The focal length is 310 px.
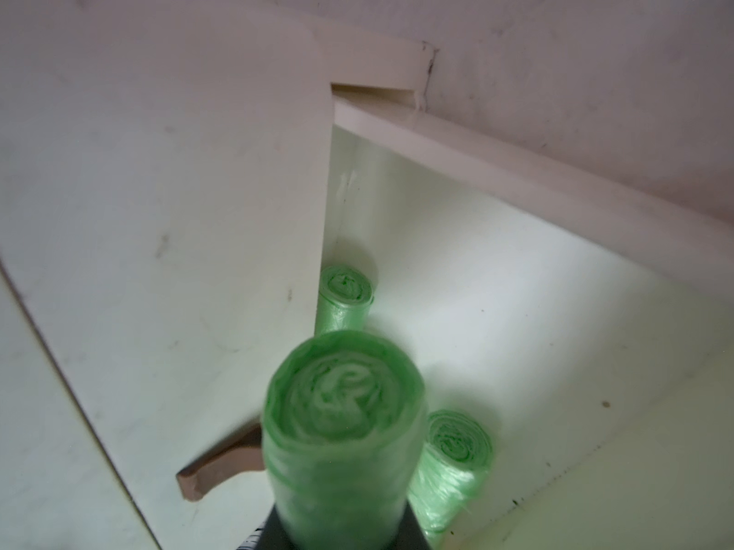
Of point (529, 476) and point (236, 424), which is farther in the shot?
point (529, 476)

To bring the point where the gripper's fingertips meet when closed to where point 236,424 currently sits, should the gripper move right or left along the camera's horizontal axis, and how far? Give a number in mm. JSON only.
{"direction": "left", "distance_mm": 42}

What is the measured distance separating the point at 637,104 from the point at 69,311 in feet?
0.535

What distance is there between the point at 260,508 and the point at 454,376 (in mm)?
131

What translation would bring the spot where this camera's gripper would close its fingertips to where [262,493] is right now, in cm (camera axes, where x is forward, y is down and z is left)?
(6.6, 5.7, 4.9)

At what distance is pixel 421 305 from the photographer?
0.180m

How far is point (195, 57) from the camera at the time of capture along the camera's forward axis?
0.184 feet

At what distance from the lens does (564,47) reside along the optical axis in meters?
0.115

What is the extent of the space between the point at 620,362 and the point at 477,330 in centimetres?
5.5

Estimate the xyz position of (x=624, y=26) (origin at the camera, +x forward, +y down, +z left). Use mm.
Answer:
(105, -71, -78)

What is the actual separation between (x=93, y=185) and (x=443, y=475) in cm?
17.8

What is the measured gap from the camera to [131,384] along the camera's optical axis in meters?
0.071

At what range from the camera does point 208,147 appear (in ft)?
0.209

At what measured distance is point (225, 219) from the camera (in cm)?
7.3

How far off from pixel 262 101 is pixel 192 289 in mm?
45

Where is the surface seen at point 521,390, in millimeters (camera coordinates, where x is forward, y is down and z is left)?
(159, 54, -76)

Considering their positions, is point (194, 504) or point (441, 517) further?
point (441, 517)

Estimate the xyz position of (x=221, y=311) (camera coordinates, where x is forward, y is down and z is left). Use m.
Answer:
(0.084, 0.010, 0.042)

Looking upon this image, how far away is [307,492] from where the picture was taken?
6.4cm

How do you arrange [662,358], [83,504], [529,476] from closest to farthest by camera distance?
[83,504] → [662,358] → [529,476]

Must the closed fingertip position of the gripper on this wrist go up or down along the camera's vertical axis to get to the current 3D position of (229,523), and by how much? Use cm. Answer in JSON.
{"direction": "down", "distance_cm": 6.2}

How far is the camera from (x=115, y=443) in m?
0.074

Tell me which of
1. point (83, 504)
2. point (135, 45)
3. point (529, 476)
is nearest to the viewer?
point (135, 45)

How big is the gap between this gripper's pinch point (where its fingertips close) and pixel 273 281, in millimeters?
57

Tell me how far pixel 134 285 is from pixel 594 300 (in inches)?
6.07

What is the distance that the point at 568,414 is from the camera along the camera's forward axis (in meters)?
0.149

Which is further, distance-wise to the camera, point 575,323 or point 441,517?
point 441,517
